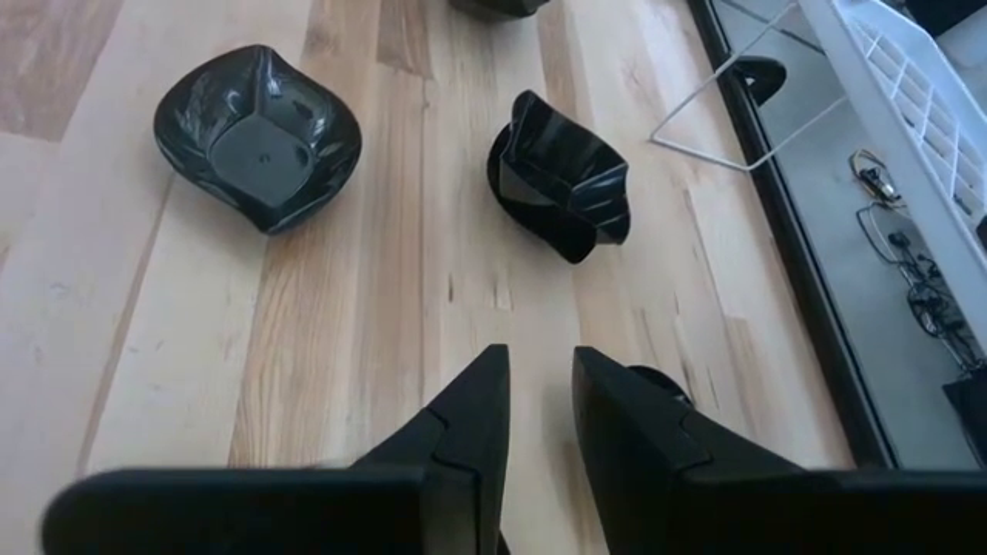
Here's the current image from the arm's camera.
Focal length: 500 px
From the wrist camera view, how far is the glossy black squarish mini plate at (258, 137) from the fingertips? Measure in centimetres.

20.6 cm.

